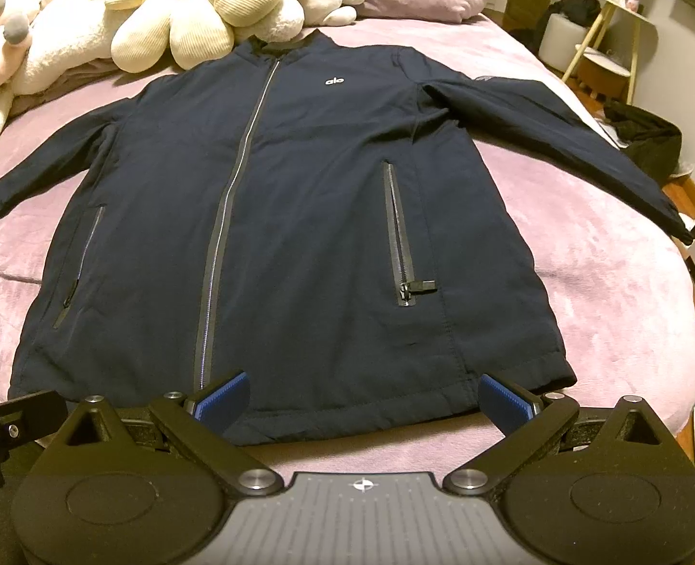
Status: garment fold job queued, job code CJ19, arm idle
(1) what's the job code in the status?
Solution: CJ19
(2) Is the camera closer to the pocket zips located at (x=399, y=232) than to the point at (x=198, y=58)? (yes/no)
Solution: Yes
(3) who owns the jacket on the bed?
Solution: can't tell from the photo
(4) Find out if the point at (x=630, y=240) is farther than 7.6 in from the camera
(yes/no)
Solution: Yes
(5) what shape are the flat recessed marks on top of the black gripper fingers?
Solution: round, roughly oval from this angle
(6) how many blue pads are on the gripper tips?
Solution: two
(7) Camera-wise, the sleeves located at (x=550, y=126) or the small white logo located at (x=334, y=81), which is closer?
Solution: The sleeves
